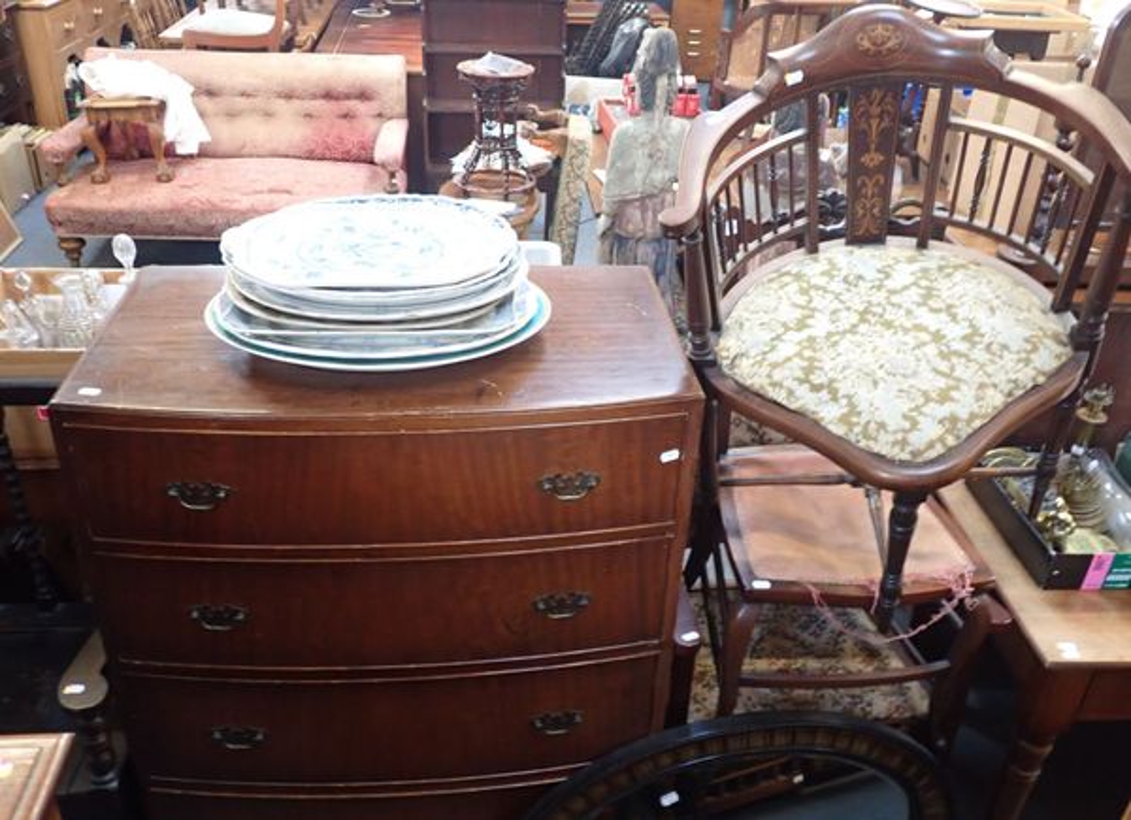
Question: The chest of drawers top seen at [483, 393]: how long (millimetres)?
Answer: 827 millimetres

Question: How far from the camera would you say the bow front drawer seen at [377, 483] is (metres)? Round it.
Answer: 2.09 metres

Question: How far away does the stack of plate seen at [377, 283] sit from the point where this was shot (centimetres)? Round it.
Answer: 205 centimetres

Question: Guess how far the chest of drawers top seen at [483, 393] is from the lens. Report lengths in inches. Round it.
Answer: 82 inches

